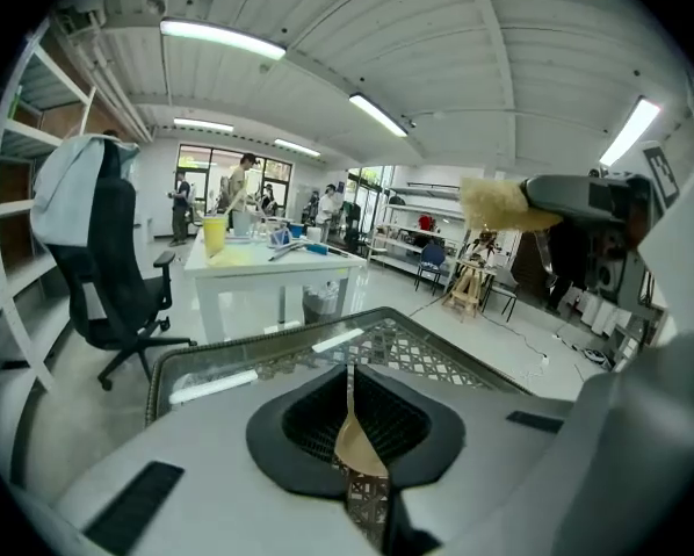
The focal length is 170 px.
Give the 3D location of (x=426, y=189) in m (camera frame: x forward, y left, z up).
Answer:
(3.138, -1.602, 1.787)

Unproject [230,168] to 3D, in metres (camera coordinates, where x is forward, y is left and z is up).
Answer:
(3.656, 3.057, 2.868)

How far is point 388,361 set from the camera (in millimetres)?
358

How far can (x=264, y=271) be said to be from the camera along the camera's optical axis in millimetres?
452

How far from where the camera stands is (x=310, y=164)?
467.5cm

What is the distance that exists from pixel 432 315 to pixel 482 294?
1217 mm

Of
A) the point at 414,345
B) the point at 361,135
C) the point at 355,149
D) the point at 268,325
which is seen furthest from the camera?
the point at 355,149

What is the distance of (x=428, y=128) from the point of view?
237.2 cm

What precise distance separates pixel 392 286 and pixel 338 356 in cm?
269.3

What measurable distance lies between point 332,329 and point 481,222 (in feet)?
1.27

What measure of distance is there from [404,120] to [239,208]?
326.9 centimetres

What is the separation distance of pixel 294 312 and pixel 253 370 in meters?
1.35

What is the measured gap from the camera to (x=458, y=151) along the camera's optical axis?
279.3 centimetres

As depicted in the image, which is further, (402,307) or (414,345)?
(402,307)

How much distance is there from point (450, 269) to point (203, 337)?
3.42m

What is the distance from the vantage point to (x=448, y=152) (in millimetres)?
2981

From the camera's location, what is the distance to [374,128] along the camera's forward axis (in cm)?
271.7

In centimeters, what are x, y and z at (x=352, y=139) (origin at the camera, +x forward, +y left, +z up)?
(334.0, -11.4, 311.4)

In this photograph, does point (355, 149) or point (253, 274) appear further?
point (355, 149)

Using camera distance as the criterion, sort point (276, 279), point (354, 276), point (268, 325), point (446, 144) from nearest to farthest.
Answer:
point (276, 279), point (354, 276), point (268, 325), point (446, 144)

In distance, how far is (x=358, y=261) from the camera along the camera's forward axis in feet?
2.26

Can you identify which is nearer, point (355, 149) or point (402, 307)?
point (402, 307)

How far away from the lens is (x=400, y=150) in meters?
3.33
